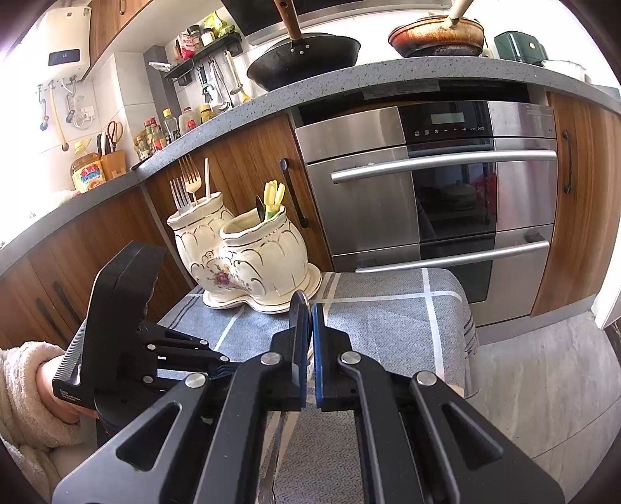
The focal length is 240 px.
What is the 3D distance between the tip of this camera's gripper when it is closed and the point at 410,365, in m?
0.113

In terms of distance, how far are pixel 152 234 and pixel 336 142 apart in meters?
0.557

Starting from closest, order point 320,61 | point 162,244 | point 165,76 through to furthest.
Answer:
1. point 320,61
2. point 162,244
3. point 165,76

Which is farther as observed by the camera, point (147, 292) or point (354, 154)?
point (354, 154)

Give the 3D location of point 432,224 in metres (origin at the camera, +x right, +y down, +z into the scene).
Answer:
(0.262, -0.062, 0.448)

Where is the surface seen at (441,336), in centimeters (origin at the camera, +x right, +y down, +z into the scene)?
(12.2, 7.5, 18.4)

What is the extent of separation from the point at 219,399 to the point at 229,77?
116.4 cm

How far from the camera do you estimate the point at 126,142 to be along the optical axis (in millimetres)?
769

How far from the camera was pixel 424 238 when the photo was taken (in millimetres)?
468

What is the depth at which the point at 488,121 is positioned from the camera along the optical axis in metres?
0.305

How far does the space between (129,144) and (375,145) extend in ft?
3.443

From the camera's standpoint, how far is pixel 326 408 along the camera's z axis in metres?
0.066

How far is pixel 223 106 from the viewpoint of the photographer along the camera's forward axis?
86.8 centimetres

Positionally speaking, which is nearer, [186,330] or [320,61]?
[186,330]

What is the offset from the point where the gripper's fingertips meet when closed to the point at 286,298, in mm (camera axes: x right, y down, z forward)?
(-25, 14, 141)

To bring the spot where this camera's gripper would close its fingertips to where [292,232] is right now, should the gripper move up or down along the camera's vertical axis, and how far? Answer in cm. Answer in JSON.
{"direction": "up", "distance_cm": 6.1}

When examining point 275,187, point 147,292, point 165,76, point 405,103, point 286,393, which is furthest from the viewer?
point 165,76

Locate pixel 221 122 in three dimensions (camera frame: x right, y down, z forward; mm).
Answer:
(-173, -265, 404)

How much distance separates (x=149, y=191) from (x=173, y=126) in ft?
1.472

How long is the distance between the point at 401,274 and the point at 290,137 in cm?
32.6

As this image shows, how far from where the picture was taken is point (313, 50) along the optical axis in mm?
434

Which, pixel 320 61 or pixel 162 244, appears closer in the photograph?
pixel 320 61

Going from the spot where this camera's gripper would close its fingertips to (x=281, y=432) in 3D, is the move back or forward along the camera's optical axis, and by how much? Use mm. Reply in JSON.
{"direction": "forward", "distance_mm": 24}

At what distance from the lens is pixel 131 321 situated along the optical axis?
0.088 meters

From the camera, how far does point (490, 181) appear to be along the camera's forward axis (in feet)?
1.190

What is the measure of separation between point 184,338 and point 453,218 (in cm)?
50.5

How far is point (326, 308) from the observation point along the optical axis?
0.274 meters
